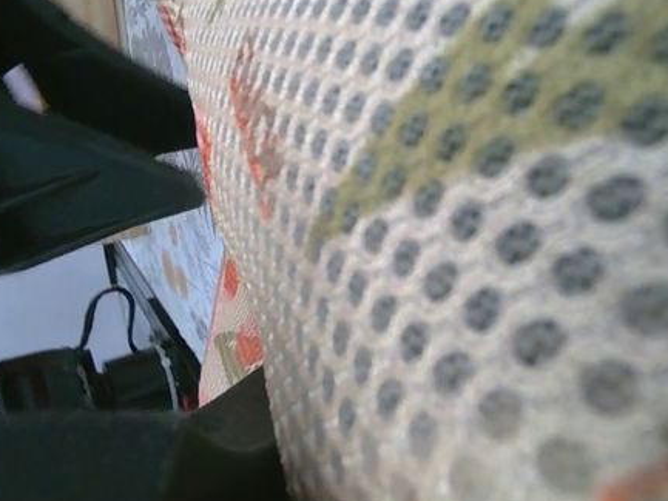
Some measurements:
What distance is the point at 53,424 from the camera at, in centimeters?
The depth is 3.6 cm.
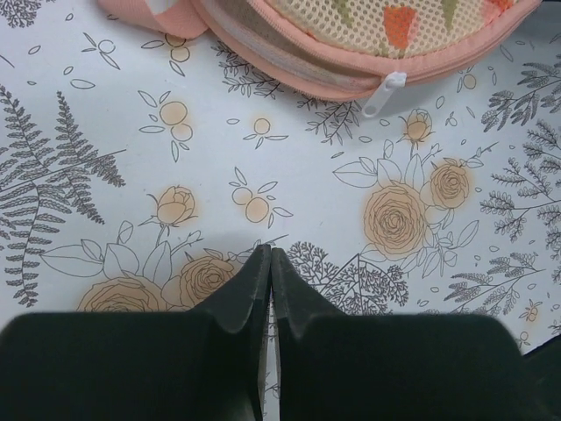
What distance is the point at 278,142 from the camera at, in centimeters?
The depth is 17.4 cm.
